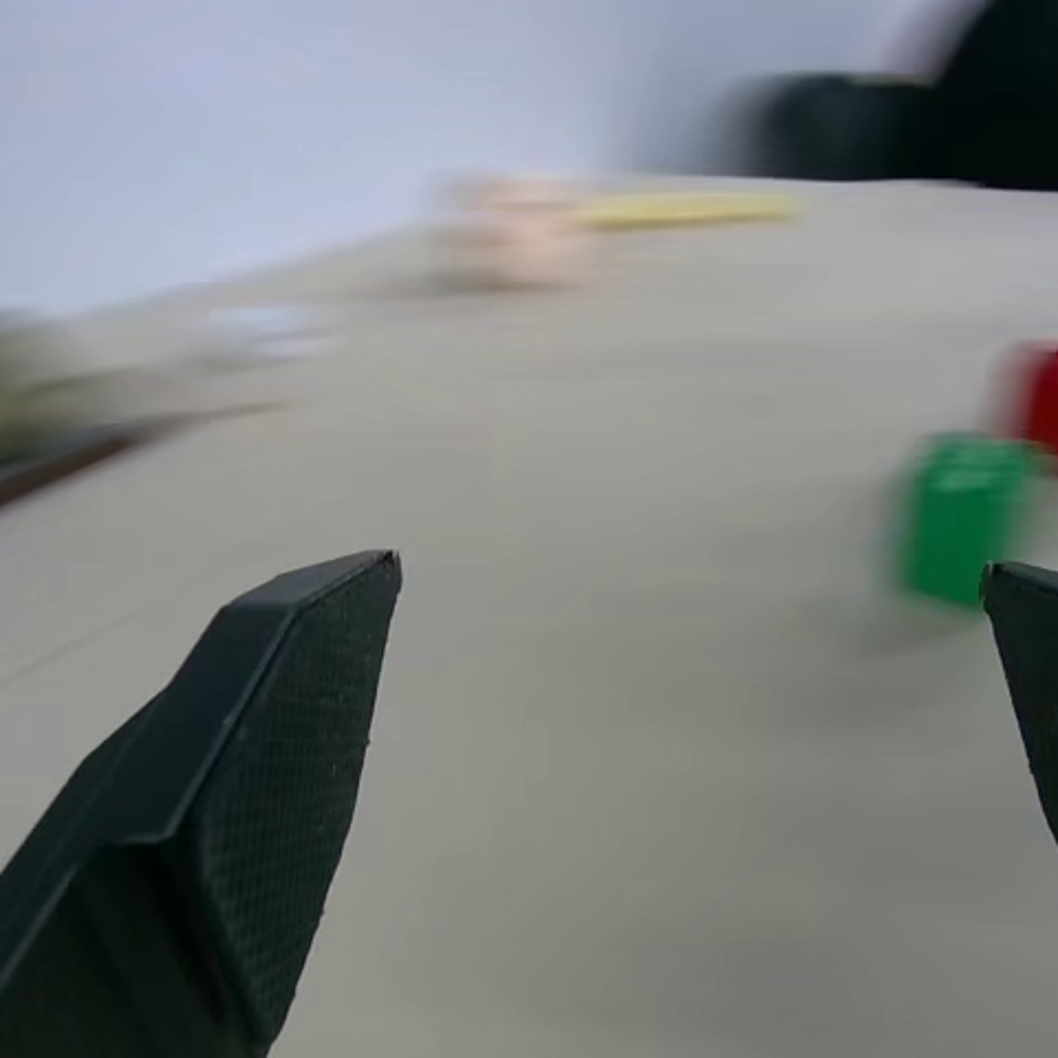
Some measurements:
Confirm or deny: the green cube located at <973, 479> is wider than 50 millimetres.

No

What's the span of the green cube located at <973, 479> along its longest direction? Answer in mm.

Around 49 millimetres

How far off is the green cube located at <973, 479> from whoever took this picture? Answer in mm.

Around 240 millimetres

